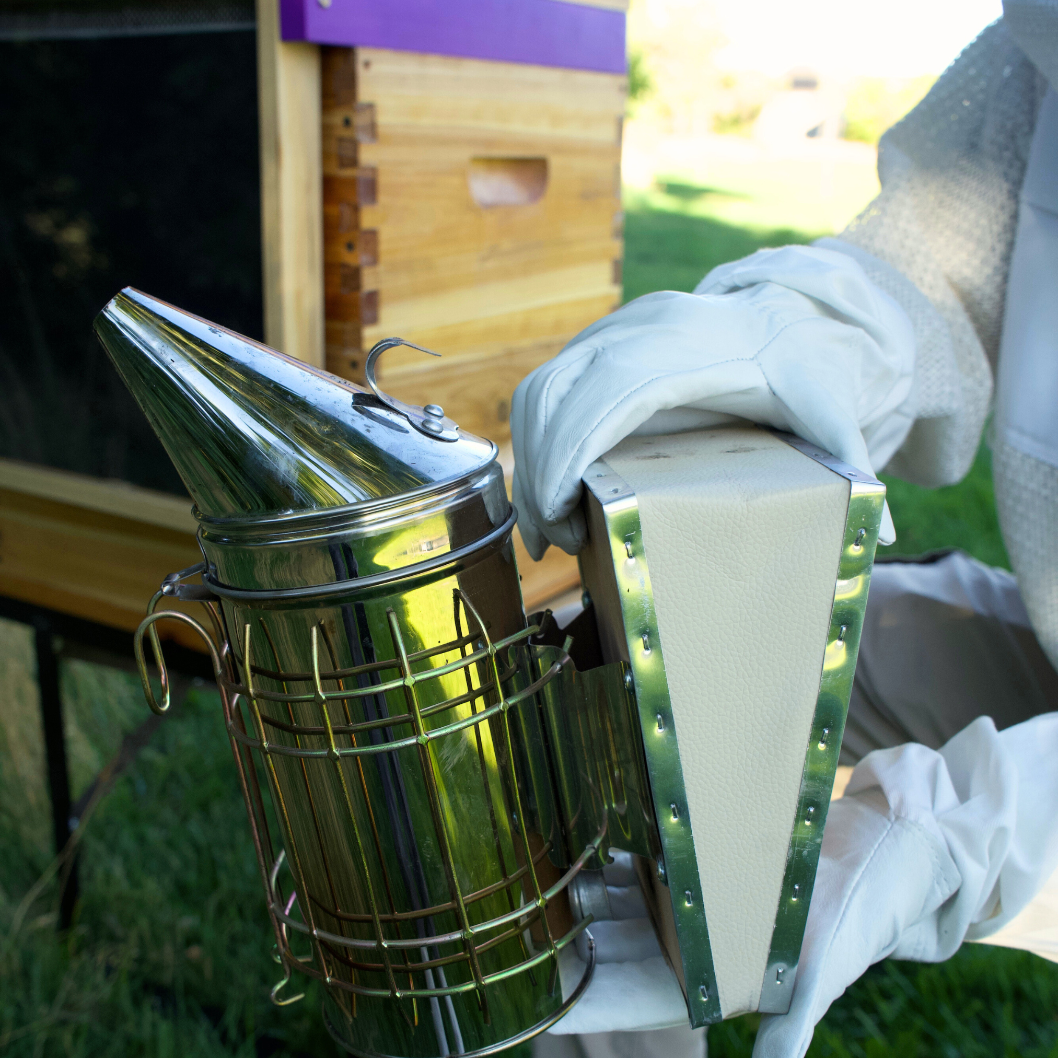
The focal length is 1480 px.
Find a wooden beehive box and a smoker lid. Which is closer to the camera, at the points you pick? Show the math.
Wooden beehive box: at (464, 221), depth: about 95.6 cm
Smoker lid: at (272, 417), depth: about 53.7 cm
Depths: 53.7 < 95.6
Closer to the camera: smoker lid
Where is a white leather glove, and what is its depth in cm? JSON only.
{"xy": [717, 373], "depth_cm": 58.0}
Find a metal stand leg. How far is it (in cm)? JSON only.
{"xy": [56, 754], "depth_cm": 104.1}
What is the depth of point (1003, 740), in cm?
60.4
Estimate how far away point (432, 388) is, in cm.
94.9
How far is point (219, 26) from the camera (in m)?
0.883
